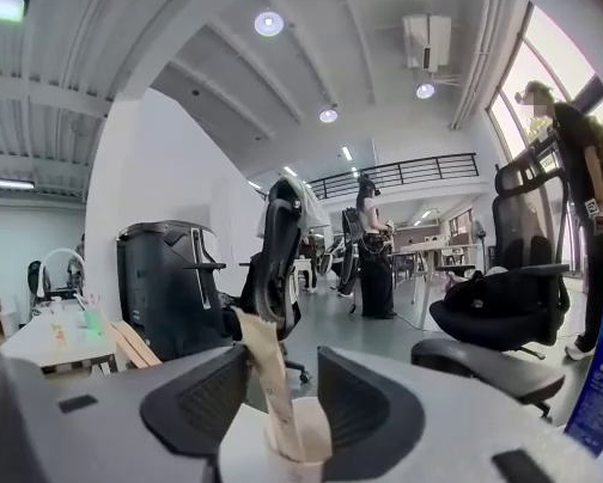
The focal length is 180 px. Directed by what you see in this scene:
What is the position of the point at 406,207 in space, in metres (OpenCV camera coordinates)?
(3.388, -1.134, 5.508)

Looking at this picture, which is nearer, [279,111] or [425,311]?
[425,311]

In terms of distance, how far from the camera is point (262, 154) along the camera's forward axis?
23.335 ft

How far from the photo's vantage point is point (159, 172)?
1956 mm

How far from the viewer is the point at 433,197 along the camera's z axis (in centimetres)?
469.3

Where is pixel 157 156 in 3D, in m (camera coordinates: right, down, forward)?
(-1.935, -1.232, 1.934)

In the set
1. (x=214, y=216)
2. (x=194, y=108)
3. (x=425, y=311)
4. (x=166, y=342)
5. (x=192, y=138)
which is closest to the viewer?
(x=166, y=342)

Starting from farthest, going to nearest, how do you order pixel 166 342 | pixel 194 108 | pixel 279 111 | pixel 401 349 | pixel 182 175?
pixel 279 111, pixel 194 108, pixel 182 175, pixel 401 349, pixel 166 342

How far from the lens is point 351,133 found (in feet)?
19.529

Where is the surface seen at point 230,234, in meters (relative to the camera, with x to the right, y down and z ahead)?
(-0.879, -0.091, 2.135)

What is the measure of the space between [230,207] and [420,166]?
18.372ft

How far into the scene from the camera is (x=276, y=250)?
2.874 ft

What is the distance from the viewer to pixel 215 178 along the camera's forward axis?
2215mm

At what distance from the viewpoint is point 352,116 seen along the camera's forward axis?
575.3 cm

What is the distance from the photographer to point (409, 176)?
507.4 centimetres

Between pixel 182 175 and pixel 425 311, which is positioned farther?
pixel 182 175

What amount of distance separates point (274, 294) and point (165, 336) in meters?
0.766

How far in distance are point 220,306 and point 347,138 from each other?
22.858ft

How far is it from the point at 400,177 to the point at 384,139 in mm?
1473

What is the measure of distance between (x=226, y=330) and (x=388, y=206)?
229.46 inches

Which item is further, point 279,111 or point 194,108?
point 279,111

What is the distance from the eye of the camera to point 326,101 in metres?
5.336

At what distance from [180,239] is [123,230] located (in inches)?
16.95
